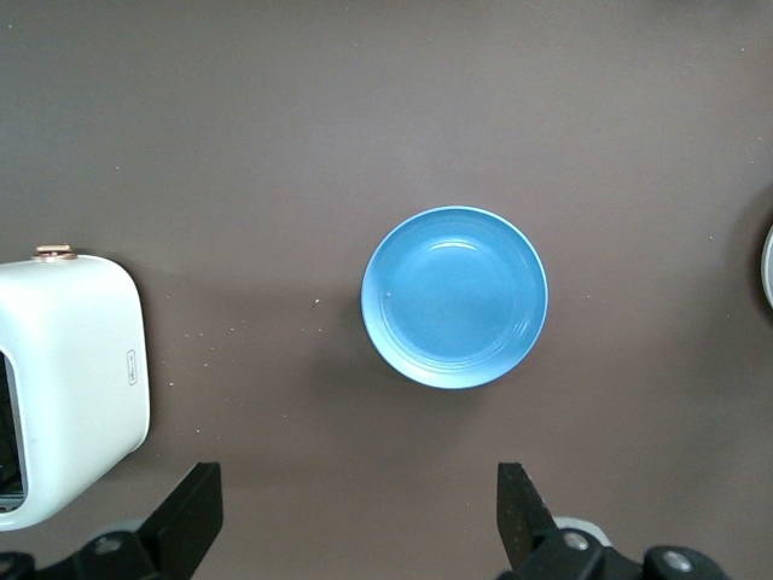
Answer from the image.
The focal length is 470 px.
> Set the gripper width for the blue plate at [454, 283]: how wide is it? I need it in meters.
My estimate is 0.198 meters.
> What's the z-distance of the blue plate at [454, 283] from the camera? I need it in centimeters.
51.4 centimeters or so.
